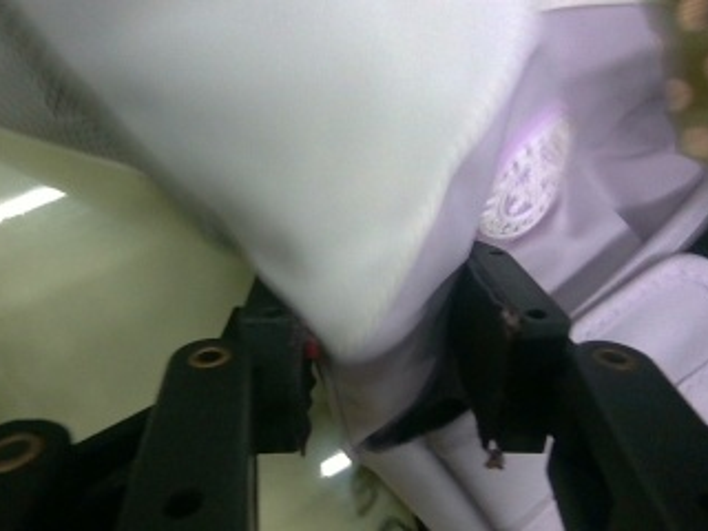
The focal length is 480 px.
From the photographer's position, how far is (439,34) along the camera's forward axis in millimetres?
90

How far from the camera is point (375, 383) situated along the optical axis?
98mm

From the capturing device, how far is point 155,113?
3.39 inches

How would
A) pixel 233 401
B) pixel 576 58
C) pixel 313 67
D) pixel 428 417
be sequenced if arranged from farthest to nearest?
pixel 576 58
pixel 428 417
pixel 313 67
pixel 233 401

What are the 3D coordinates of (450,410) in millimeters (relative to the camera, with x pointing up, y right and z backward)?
(-32, 21, -105)

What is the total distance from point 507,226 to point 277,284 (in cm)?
7.1

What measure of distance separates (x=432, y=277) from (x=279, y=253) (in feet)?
0.10

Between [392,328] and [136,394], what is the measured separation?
7.0 cm

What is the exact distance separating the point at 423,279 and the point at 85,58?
0.07 m

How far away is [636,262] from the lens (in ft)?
0.48

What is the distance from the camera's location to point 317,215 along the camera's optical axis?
0.09m

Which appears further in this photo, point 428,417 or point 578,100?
point 578,100

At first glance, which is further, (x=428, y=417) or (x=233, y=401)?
(x=428, y=417)

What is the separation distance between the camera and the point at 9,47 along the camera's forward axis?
0.09m

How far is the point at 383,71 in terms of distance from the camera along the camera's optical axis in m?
0.09

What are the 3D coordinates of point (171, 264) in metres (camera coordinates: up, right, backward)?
(0.000, -0.045, -0.118)

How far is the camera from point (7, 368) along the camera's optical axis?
11.7 centimetres

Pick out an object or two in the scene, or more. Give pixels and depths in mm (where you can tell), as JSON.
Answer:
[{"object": "round printed logo", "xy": [523, 193]}, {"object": "glove", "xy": [313, 142], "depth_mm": 87}]
